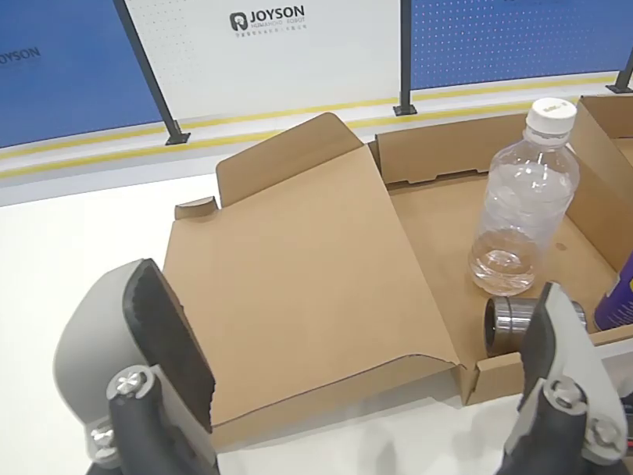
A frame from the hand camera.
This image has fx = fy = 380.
**Question:** Should a centred tool travel towards or away from the left side of the frame to grab the metal cylinder near [506, 316]? Answer in JSON.
**Answer:** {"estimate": "away from"}

**Question:** Would cropping away the right half of this picture keep the white cap near [552, 115] in view? Answer in JSON.
**Answer:** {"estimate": "no"}

**Question:** If this photo were turned upside down, which would then appear lower in it: the white cap near [552, 115] or the metal cylinder near [506, 316]? Answer in JSON.
**Answer:** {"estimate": "the white cap"}

**Question:** If objects were handed over in order from the top of the image to the bottom, which of the metal cylinder near [506, 316] or the white cap near [552, 115] would be handed over first? Answer in JSON.
**Answer:** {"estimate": "the white cap"}

